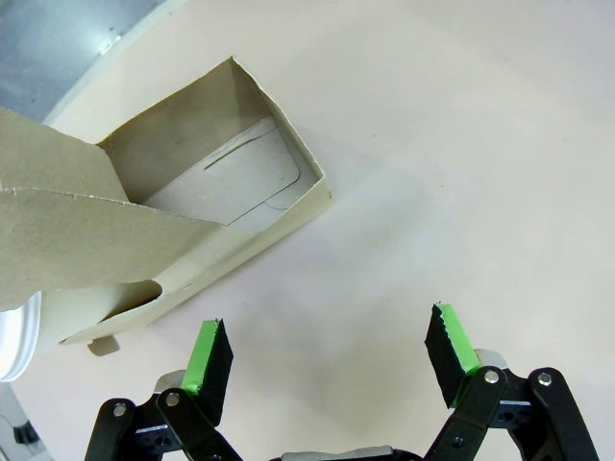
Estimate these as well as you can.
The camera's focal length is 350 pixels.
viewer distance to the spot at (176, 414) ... 0.083 meters
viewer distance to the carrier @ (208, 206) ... 0.252 meters
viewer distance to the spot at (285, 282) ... 0.241 meters
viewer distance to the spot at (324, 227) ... 0.239 meters
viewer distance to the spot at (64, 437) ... 0.264 meters
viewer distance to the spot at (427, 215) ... 0.230 meters
